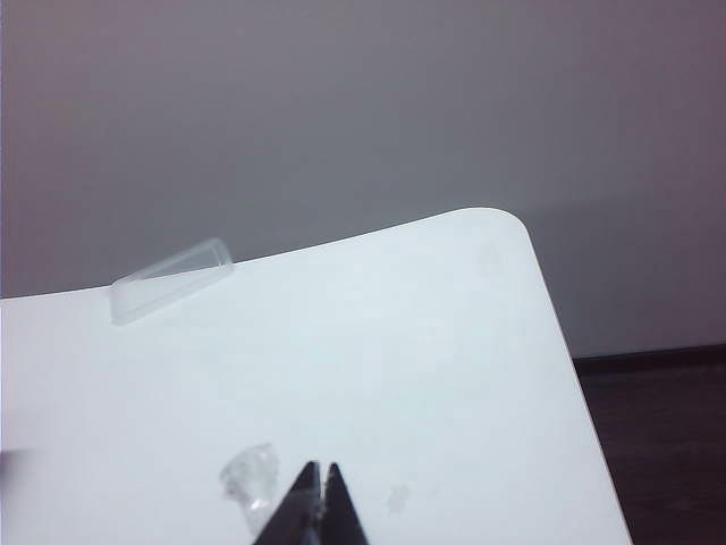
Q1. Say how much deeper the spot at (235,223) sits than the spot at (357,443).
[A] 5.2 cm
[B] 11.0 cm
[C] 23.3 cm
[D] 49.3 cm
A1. D

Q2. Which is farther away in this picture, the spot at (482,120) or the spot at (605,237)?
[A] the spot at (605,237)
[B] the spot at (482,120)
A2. A

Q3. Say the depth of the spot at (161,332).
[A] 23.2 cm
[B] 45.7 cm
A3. B

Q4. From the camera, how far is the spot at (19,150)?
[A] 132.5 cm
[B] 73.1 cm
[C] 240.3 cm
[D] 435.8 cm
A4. B

